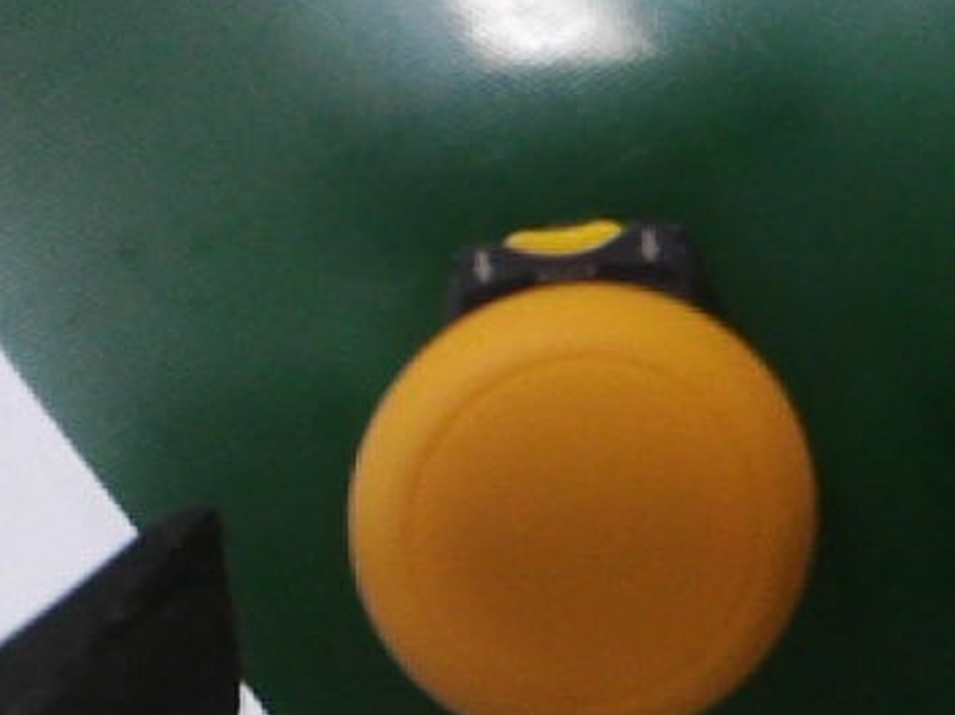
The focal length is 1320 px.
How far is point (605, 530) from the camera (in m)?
0.121
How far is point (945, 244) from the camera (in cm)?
18.2
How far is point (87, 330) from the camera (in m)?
0.180
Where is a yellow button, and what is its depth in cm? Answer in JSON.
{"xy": [584, 489], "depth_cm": 12.1}
